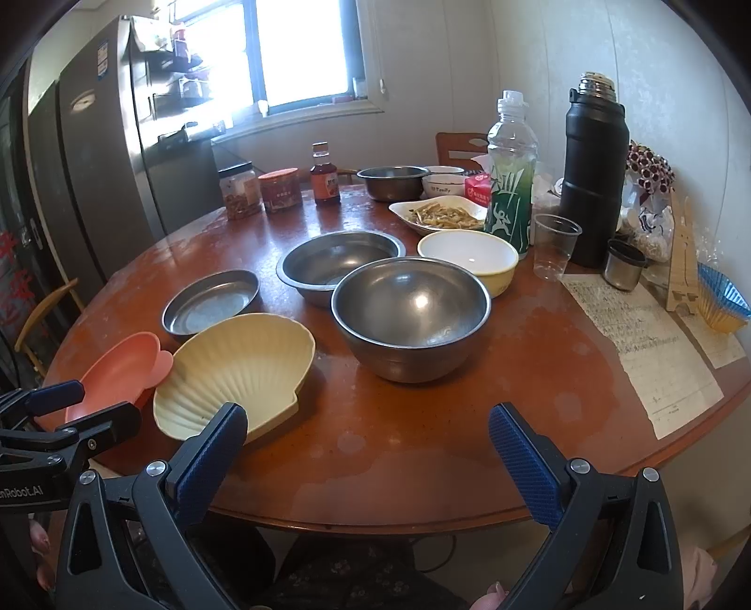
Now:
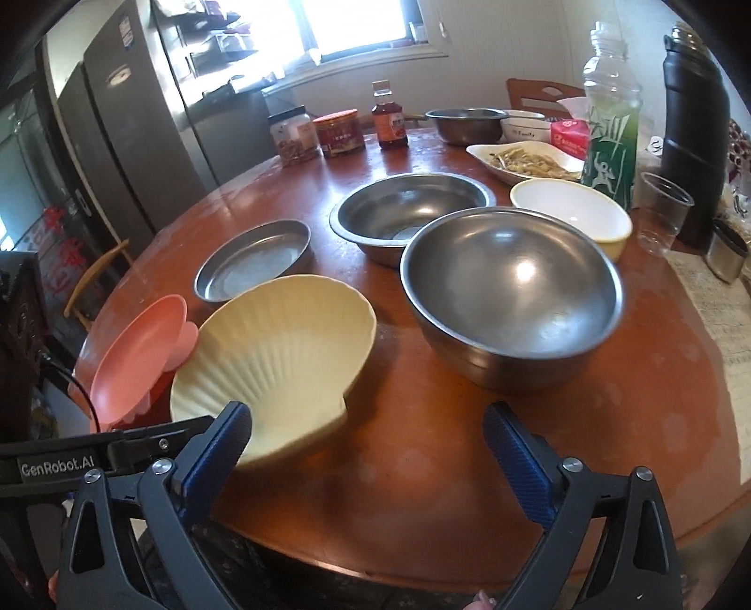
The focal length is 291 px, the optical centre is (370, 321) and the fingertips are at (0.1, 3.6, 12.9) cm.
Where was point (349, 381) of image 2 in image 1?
[298, 383]
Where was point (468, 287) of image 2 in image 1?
[379, 315]
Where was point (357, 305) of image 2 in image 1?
[300, 334]
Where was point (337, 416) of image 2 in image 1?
[291, 406]
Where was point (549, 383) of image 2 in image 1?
[438, 372]
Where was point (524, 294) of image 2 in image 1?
[420, 317]
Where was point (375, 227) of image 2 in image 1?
[312, 276]
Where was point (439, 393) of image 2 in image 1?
[365, 393]
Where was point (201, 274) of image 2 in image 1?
[166, 313]
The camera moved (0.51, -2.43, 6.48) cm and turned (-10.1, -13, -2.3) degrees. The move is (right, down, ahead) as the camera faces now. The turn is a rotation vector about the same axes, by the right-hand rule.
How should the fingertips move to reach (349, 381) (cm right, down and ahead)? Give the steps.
Match in image 1: (298, 383)
Lens distortion: small
Without the rotation = (298, 383) rotated by (10.1, 13, 2.3) degrees = (365, 328)
Disparity in y = 328 - 381 = -53 px
Pixels from centre = 328 - 321 = 7 px
Depth = (focal length * move down - pixels from centre * move ahead) / disparity = (291 * (-2.43) - 7 * 6.48) / (-53) = (-707.13 - 45.36) / (-53) = -752.49 / (-53) = 14.2 cm
Right of the camera = (x - centre x) * depth / focal length = (349 - 370) * 14.2 / 291 = -1.0 cm
Down from the camera = (y - centre y) * depth / focal length = (381 - 321) * 14.2 / 291 = 2.9 cm
From the fingertips = (right, down, depth) - fingertips = (-1.0, 2.9, 14.2) - (0.1, 3.6, 12.9) = (-1.1, -0.7, 1.3) cm
Between the fingers? maybe
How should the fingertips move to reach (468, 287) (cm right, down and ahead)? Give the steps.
Match in image 1: (379, 315)
Lens distortion: too large to triangulate
Depth: about 16.6 cm
Right of the camera: about 5.8 cm
Down from the camera: about -2.0 cm
From the fingertips = (right, down, depth) - fingertips = (5.8, -2.0, 16.6) - (0.1, 3.6, 12.9) = (5.7, -5.6, 3.7) cm
Between the fingers? no
